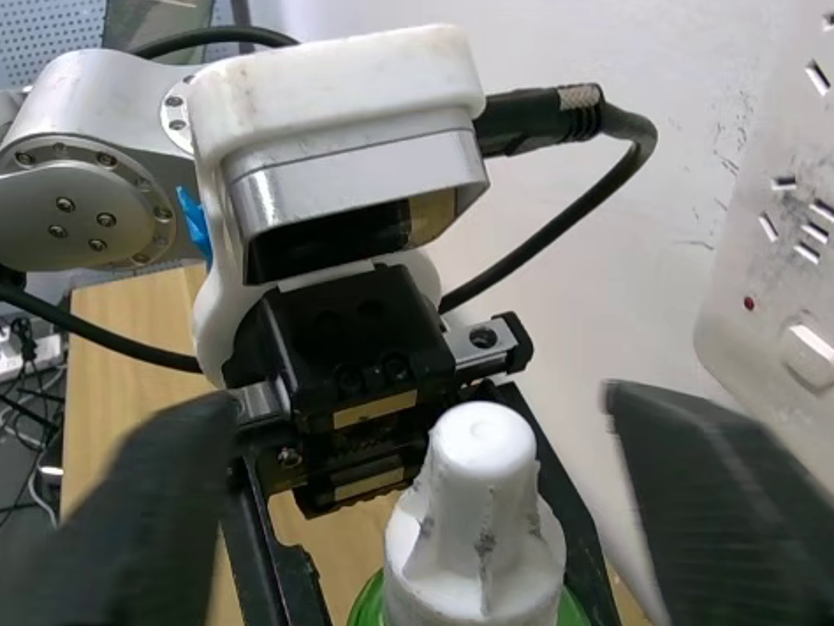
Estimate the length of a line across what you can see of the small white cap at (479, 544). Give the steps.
Actual span ≈ 2.7 cm
Edge pixels: (385, 540), (565, 549)
Span in the image = √((565 - 385)² + (549 - 540)²) = 180 px
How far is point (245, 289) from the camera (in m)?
0.155
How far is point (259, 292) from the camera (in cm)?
15.5
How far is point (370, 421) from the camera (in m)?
0.147
